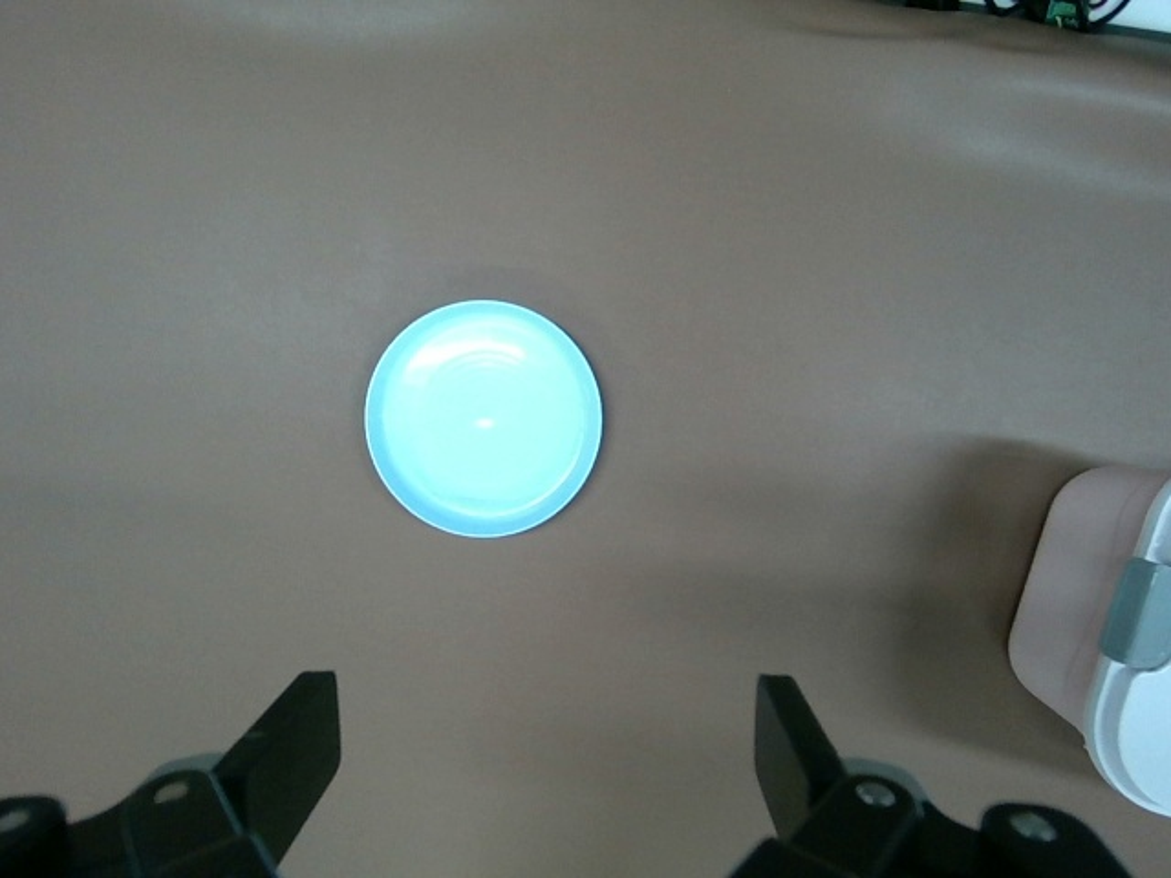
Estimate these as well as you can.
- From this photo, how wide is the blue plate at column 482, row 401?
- 18.3 centimeters
